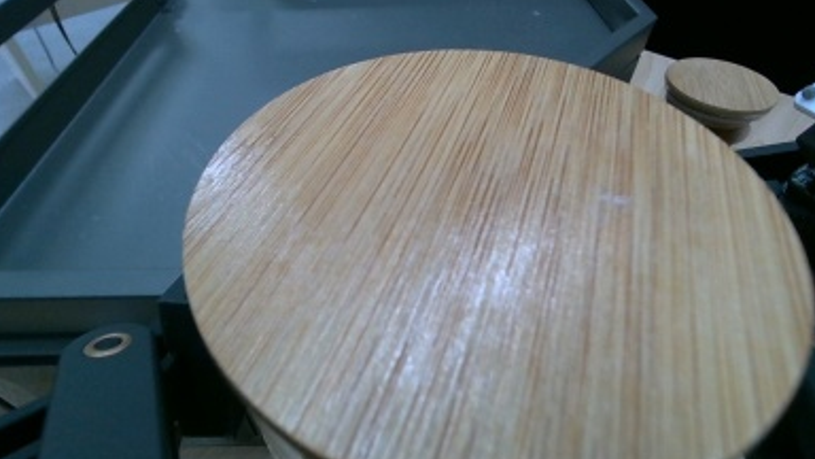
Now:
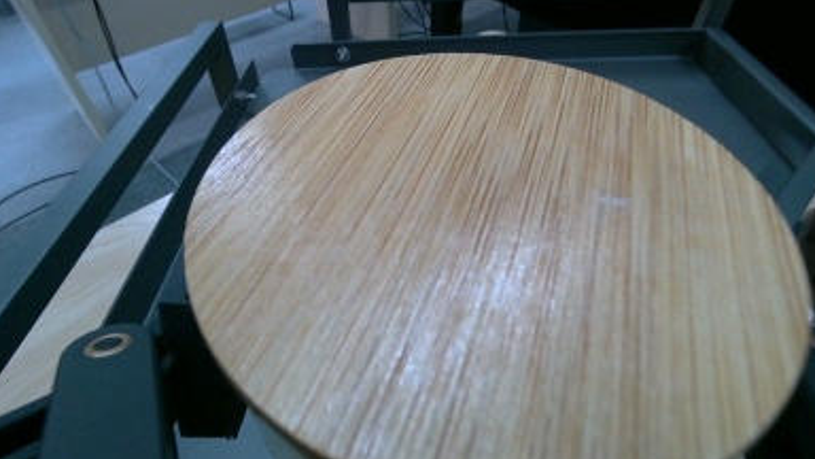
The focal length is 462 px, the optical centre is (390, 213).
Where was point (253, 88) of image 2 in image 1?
out of view
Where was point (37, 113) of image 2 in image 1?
out of view
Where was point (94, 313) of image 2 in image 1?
hidden
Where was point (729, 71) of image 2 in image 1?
out of view
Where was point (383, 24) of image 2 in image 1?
out of view
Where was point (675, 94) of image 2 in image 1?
[549, 1]
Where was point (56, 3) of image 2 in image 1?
out of view
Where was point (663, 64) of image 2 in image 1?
out of view
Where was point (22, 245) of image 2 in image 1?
out of view
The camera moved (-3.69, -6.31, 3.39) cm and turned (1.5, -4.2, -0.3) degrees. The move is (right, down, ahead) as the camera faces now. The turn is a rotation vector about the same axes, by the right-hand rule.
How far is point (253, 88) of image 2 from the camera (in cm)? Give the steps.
Same point in image 1: out of view, so can't triangulate
Depth ≈ 27.7 cm
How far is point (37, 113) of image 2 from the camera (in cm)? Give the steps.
Same point in image 1: out of view, so can't triangulate
Depth ≈ 190.2 cm
